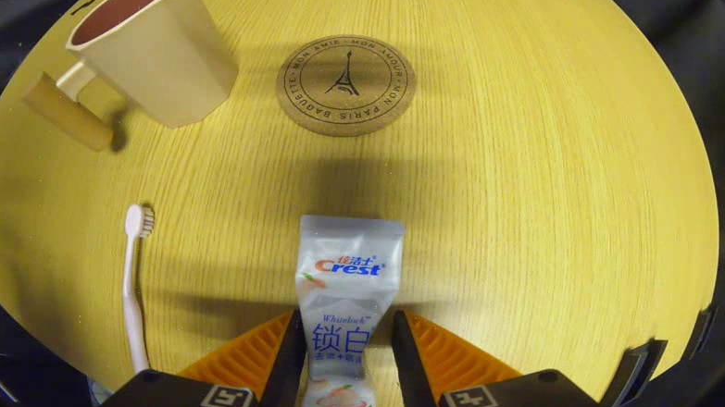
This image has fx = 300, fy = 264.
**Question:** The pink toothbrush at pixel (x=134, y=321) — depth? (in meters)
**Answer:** around 0.144 meters

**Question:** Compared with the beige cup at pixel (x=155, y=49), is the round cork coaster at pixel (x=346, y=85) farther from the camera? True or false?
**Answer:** true

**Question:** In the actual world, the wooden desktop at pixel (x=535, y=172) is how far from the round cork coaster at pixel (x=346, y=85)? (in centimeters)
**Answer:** around 14.6 centimeters

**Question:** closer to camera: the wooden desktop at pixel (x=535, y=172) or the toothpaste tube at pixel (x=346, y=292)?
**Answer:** the toothpaste tube

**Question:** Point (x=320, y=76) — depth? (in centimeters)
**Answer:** around 19.4 centimeters

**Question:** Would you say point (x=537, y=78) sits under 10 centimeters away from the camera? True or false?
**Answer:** false

